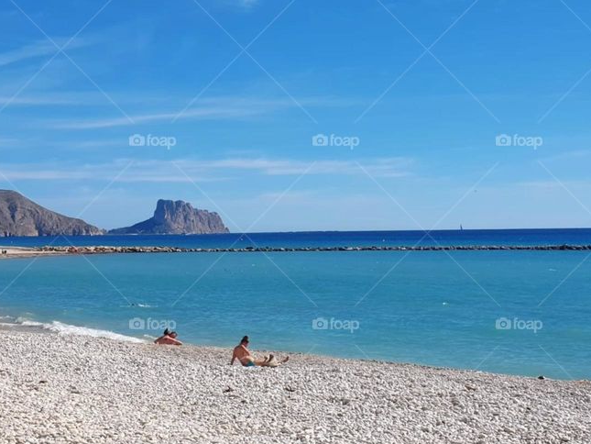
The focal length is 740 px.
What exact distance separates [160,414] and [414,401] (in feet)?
15.3

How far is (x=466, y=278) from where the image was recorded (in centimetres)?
6303

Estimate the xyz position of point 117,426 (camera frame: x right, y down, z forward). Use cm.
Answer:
(-263, 303, 1121)

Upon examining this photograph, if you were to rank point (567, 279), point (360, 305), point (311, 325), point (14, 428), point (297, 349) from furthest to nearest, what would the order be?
point (567, 279), point (360, 305), point (311, 325), point (297, 349), point (14, 428)

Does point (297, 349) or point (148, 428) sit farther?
point (297, 349)

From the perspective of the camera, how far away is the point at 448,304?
4128 cm

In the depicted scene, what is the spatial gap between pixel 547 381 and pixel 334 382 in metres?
5.31

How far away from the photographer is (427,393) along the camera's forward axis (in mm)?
14648

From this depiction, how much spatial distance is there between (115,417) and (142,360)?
6.52 m

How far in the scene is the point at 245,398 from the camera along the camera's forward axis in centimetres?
1395

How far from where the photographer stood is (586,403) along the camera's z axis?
14.2 m

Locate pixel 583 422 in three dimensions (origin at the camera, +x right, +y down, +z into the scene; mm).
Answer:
(4846, 3376, 12484)

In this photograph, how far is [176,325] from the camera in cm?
3134

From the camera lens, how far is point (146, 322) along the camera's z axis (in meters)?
31.5

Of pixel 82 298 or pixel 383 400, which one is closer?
pixel 383 400

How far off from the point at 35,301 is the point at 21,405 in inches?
1226

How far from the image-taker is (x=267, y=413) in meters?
12.7

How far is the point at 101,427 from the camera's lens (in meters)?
11.0

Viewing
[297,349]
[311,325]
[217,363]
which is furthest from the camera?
[311,325]

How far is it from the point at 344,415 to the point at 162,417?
3025 millimetres

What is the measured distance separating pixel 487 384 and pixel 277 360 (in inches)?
246

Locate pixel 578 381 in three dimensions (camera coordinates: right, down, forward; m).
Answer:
(6.87, 3.86, 17.95)
